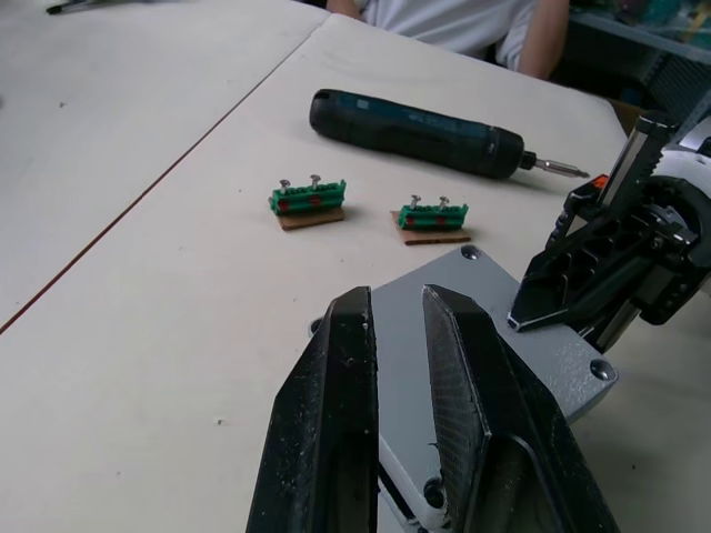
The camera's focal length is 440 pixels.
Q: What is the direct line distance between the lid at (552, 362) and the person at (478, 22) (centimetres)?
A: About 90.9 centimetres
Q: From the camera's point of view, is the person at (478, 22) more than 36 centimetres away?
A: Yes
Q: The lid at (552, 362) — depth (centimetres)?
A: About 14.9 centimetres
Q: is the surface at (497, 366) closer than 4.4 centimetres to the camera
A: No
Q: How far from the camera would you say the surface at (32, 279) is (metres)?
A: About 0.201 metres
